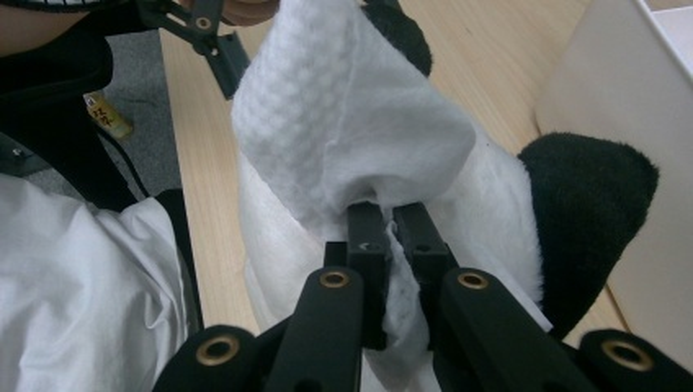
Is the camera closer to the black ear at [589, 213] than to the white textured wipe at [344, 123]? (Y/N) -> N
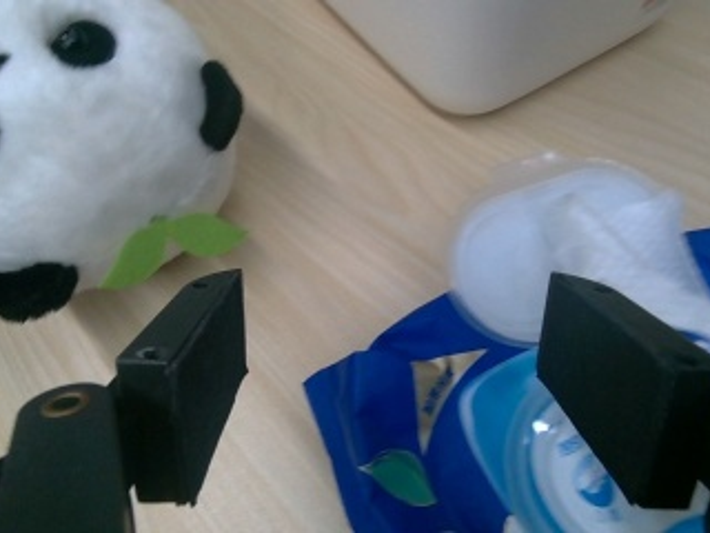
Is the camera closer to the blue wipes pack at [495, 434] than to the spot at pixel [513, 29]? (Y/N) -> Y
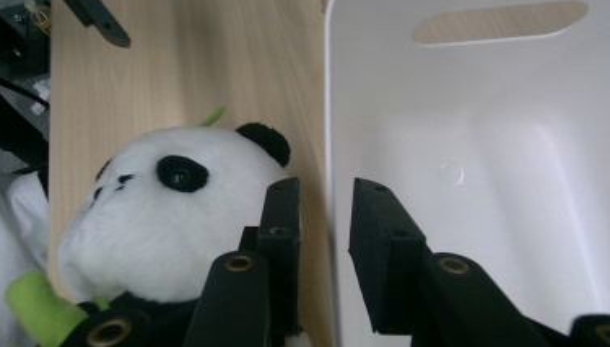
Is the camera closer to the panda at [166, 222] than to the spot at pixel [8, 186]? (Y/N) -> Y
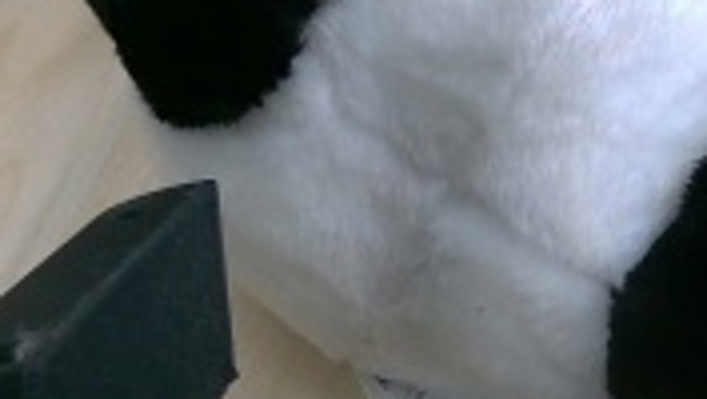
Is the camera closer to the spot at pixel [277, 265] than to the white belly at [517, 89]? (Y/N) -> N
